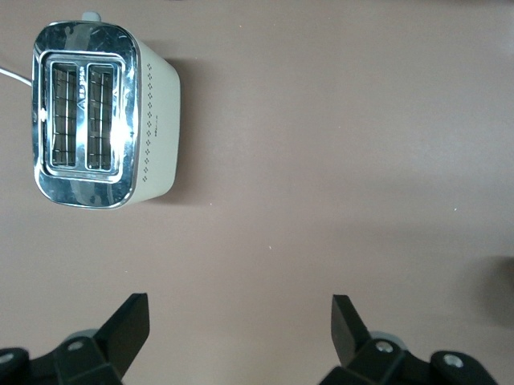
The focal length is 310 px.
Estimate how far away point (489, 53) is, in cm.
51.9
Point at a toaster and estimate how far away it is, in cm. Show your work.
Pixel: (106, 94)
Edge pixels: (106, 23), (106, 208)
Size in the image = 208 - 23 = 185 px
Real size ≈ 24.5 cm
Distance = focal length * real size / size in the image = 310 * 24.5 / 185 = 41.1 cm
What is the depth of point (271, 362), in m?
0.613
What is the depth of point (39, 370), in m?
0.101
